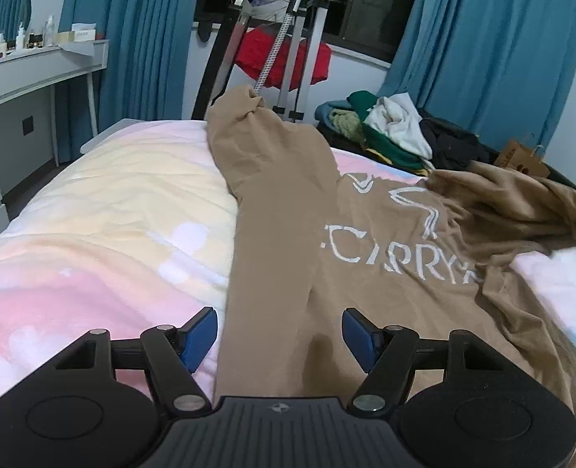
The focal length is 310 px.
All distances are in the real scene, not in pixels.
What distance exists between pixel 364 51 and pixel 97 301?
168.3 centimetres

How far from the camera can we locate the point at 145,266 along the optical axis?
8.40 inches

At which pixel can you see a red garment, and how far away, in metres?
[257, 51], 1.048 metres

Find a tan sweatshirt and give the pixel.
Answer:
[298, 242]

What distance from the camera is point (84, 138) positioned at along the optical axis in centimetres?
145.2

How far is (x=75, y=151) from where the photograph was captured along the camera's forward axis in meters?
1.487

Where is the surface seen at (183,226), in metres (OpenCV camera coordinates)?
(-0.092, -0.007, 0.261)

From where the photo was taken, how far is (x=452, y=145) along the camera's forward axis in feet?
3.627

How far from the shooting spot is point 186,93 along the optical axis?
4.969ft

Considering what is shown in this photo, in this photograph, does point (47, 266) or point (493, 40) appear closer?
point (47, 266)

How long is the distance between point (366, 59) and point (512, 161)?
0.993m

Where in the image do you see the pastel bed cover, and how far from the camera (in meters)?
[105, 217], 0.243 meters

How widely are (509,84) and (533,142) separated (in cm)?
45.0

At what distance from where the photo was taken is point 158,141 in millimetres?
366

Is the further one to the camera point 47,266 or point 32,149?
point 32,149

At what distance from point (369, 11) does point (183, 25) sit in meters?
1.006

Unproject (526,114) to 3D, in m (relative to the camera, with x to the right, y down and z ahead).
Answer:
(1.498, -0.756, 1.386)

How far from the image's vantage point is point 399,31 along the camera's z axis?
1.385 metres

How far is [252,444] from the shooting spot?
0.047m

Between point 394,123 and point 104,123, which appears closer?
point 394,123
